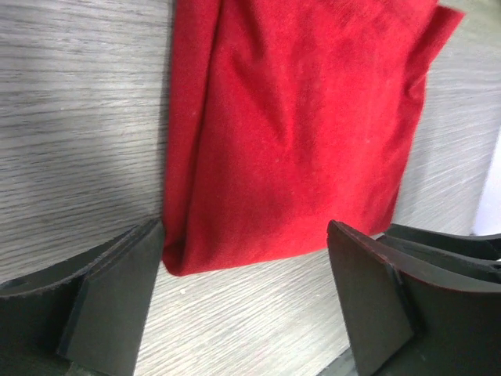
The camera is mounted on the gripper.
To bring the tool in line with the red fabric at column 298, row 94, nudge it right.
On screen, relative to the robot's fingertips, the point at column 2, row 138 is higher.
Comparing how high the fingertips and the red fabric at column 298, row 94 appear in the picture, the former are lower.
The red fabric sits 16.5 cm from the camera.
